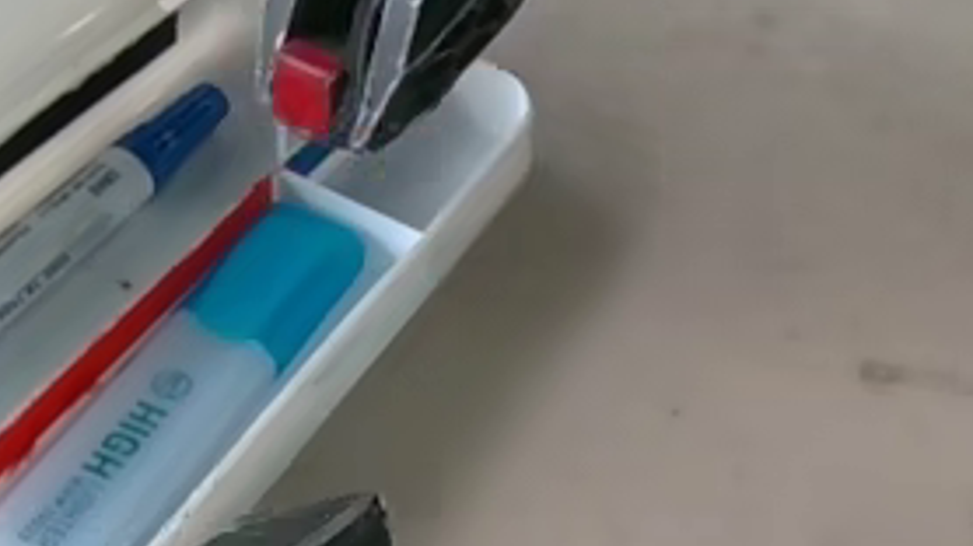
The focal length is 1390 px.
Question: Edge to edge, how wide is the blue cap seen at (281,285), in mm? No need to be exact. Tell me briefly.
Answer: It measures about 24 mm.

Question: What is the distance between the camera and the blue cap seen at (281,285), in mm? No need to be exact. Tell me briefly.
Answer: The depth is 276 mm.

